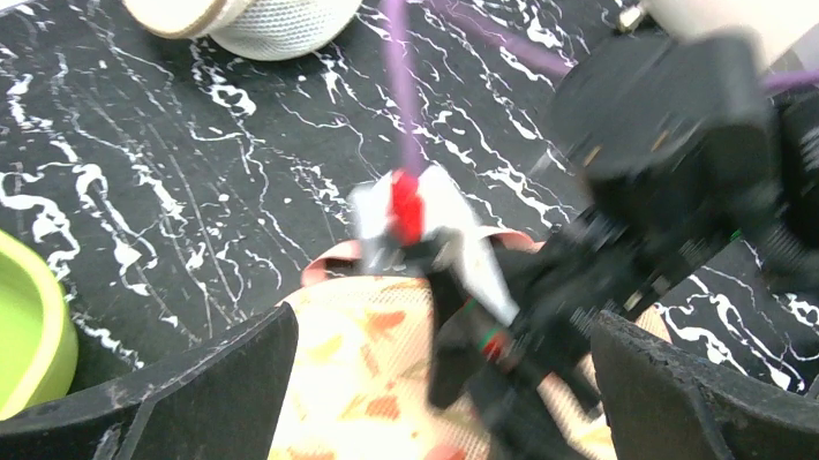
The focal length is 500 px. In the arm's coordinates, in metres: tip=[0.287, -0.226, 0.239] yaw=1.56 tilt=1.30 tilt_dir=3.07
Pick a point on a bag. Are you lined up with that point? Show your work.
Bag: at (348, 439)
Going straight down, the gripper lands at: (381, 409)
Gap right in the picture: about -0.020 m
Gap up in the picture: about -0.019 m
Picture right, in the arm's axes = (cos(yaw), sin(yaw)) = (cos(1.56), sin(1.56)) = (0.011, 1.000)
Picture up, in the arm's axes = (-sin(yaw), cos(yaw)) = (-1.000, 0.011)
Move = gap right * picture right + gap up * picture up = -0.020 * (0.011, 1.000) + (-0.019) * (-1.000, 0.011) = (0.019, -0.020) m
Goal = tip + move = (0.287, -0.226) + (0.019, -0.020) = (0.306, -0.246) m
Distance to move = sqrt(0.019^2 + (-0.020)^2) = 0.028 m
Lined up (within 0.02 m)? 0.028 >= 0.02, so no
